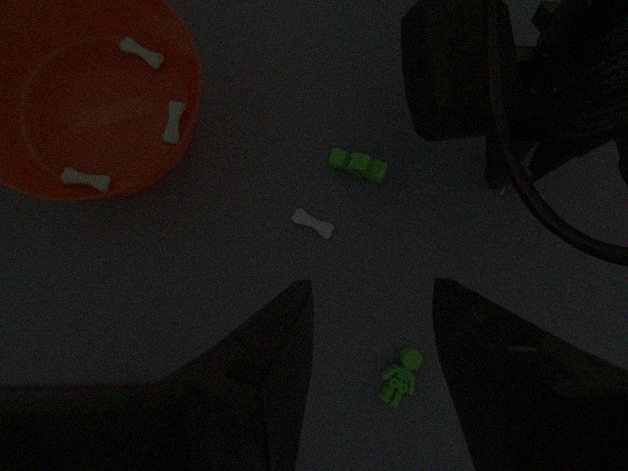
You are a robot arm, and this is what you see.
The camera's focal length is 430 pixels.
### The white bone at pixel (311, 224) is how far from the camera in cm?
25.4

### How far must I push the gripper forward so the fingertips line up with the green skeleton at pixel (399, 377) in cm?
10.5

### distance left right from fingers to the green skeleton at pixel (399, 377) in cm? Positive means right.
2.8

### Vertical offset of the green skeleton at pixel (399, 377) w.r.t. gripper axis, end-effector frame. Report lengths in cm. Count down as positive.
10.8

